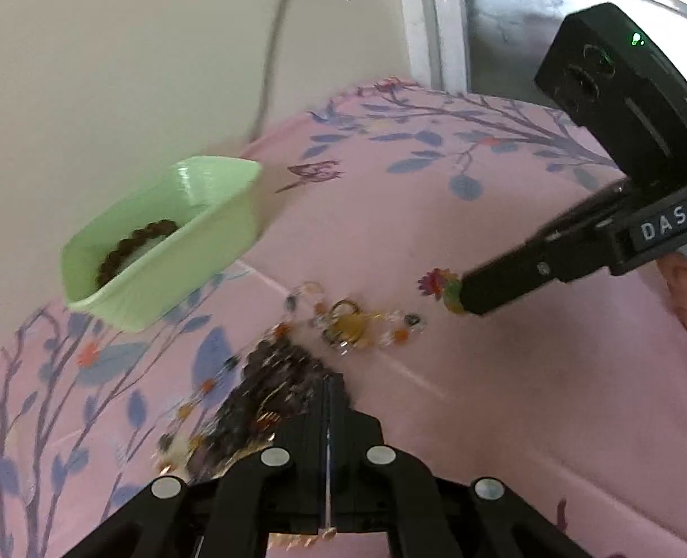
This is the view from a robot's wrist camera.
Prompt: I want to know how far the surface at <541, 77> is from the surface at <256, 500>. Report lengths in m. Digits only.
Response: 0.232

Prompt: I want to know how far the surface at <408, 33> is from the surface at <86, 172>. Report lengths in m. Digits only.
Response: 0.600

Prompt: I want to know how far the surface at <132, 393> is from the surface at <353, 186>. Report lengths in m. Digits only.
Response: 0.244

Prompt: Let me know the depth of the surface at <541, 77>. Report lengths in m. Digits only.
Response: 0.153

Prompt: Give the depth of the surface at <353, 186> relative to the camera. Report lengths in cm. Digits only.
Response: 30.6

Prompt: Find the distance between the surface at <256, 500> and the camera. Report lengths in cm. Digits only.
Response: 5.9

